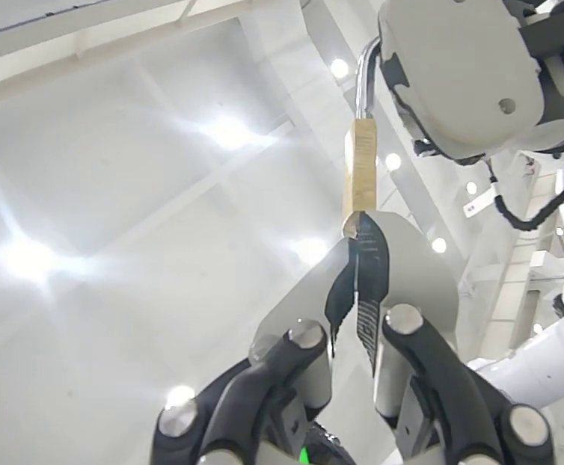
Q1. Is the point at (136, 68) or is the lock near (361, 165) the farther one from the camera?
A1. point at (136, 68)

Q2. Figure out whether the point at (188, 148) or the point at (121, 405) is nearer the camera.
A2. point at (121, 405)

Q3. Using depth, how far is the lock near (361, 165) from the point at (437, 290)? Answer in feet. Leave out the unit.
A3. 0.2

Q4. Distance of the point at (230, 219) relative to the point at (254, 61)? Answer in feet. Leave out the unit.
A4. 6.5

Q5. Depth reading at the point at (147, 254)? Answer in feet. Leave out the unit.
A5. 12.1

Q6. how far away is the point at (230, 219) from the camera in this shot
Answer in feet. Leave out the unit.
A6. 13.4

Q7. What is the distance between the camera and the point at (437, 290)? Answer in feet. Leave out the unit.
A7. 0.3

